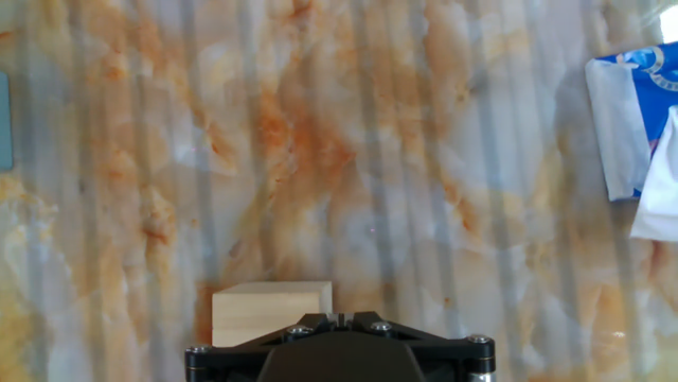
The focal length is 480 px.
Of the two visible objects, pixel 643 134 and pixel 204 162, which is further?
pixel 204 162

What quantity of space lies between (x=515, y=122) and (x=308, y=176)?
14.9 centimetres

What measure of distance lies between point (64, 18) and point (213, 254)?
0.659 feet

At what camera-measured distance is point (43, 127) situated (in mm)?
338

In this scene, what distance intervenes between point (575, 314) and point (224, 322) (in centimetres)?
23.1

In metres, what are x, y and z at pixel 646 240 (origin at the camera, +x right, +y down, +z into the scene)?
(0.207, 0.029, 0.327)

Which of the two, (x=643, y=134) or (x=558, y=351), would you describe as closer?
(x=643, y=134)

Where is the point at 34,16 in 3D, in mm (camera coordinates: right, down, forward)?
(-222, -130, 343)

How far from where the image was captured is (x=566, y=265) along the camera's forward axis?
32.7 centimetres

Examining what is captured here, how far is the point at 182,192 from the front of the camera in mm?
333

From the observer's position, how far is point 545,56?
0.336m

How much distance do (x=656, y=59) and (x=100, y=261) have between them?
39.5cm

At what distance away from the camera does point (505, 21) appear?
0.338m

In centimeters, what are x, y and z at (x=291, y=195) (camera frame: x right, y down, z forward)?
(-3.6, -0.1, 33.2)

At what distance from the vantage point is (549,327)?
1.063ft

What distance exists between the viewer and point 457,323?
1.066 feet

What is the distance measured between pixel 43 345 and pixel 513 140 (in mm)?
351

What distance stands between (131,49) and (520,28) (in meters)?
0.275

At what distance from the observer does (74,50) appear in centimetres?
34.1

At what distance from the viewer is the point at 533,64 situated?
1.103ft
